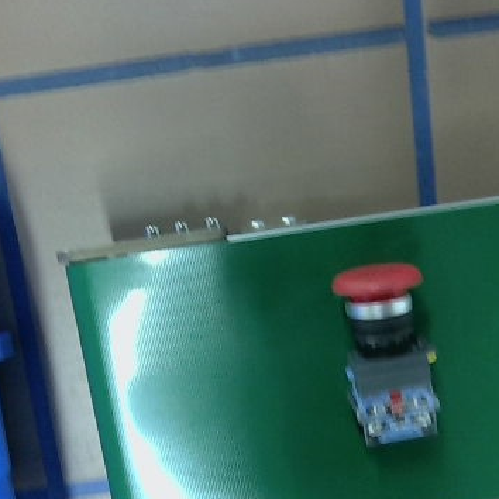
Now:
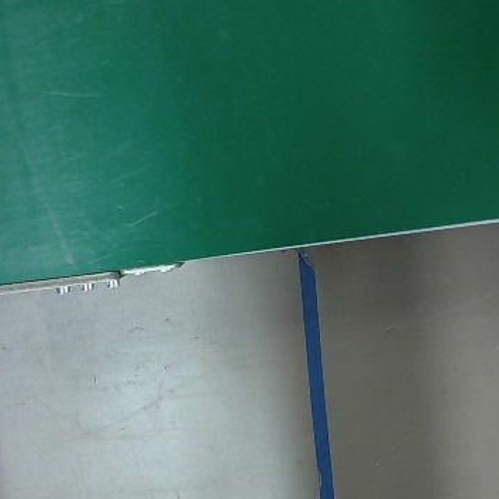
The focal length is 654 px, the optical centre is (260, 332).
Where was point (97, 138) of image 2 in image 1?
[250, 398]
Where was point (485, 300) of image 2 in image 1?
out of view
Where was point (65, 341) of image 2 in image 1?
out of view
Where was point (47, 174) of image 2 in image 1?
[194, 435]
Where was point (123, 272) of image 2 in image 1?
out of view
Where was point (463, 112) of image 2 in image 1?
out of view
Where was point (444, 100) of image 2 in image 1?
out of view
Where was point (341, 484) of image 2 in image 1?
out of view
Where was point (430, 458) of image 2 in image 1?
out of view
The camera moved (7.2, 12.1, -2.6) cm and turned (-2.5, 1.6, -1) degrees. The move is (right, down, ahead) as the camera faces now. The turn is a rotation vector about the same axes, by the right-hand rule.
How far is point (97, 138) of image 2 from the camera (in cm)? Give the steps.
In image 1: (250, 398)
Lens distortion: small
With the camera's turn undone = (250, 398) rotated by (2.5, -1.6, 1) degrees = (231, 369)
Parallax in y = 369 - 138 = 231 px
Pixels from centre = 369 - 332 = 37 px
Depth = (focal length * move down - pixels from centre * move ahead) / parallax = (654 * 12.1 - 37 * (-2.6)) / 231 = (7913.4 - (-96.2)) / 231 = 8009.6 / 231 = 34.7 cm
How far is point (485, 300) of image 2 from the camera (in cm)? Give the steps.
In image 1: out of view, so can't triangulate
Depth by eye ≈ 43.9 cm
